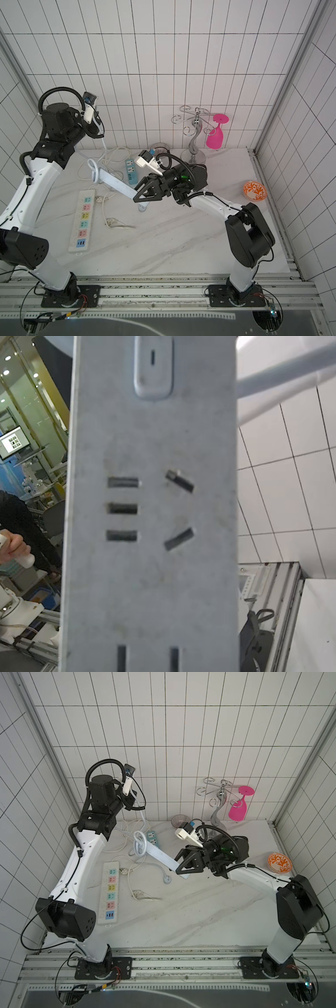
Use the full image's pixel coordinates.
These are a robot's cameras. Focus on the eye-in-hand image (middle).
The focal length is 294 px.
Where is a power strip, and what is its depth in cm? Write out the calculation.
Pixel: (147, 534)
Edge pixels: (65, 523), (236, 523)
Span in the image = 236 - 65 = 171 px
Physical span ~ 4.4 cm
Depth = focal length * physical span / span in the image = 294 * 4.4 / 171 = 7.6 cm
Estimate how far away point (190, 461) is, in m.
0.077
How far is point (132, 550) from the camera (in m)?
0.076
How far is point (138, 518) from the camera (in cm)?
7.6
